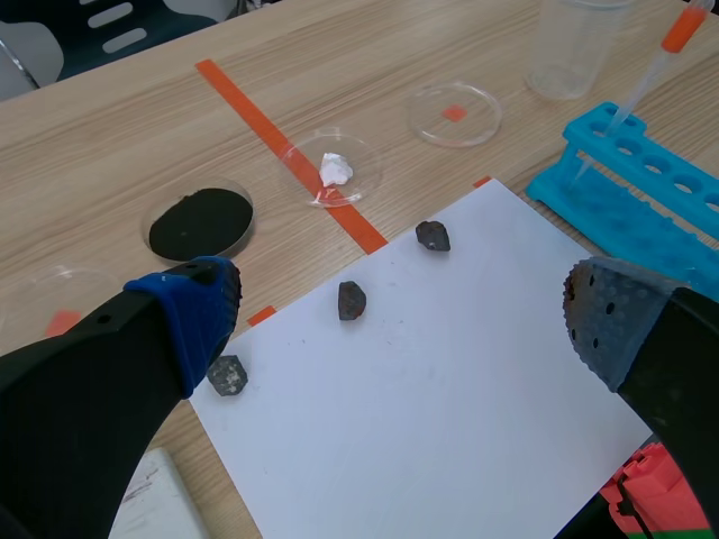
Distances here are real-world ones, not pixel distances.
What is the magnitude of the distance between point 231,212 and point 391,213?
0.129 meters

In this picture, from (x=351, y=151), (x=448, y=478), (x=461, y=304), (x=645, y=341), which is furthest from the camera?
(x=351, y=151)

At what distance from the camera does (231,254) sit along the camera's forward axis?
33.9 centimetres

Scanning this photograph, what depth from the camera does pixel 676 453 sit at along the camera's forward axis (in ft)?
0.271

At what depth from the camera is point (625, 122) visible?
0.317 meters

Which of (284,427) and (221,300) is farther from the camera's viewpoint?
(284,427)

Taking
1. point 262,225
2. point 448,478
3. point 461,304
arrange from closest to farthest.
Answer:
1. point 448,478
2. point 461,304
3. point 262,225

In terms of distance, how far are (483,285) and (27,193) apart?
388mm

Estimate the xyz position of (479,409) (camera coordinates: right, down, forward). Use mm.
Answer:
(72, 82, 274)

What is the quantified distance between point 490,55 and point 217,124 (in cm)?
30.5

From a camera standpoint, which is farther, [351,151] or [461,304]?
[351,151]

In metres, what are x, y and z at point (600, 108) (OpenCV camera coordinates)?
(0.173, -0.124, 0.320)

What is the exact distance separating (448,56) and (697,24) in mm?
281

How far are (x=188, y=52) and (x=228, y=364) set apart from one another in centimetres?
39.8

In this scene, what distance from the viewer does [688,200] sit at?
270 millimetres

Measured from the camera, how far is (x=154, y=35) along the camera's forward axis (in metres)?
1.049

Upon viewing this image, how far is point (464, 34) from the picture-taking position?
0.510m

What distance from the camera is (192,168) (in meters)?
0.391

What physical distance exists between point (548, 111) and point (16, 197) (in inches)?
19.37

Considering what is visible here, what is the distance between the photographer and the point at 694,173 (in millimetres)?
282

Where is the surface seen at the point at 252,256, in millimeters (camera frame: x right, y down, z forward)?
(-85, -16, 339)

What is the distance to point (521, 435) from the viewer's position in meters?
0.265

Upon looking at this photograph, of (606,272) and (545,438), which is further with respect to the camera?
(545,438)
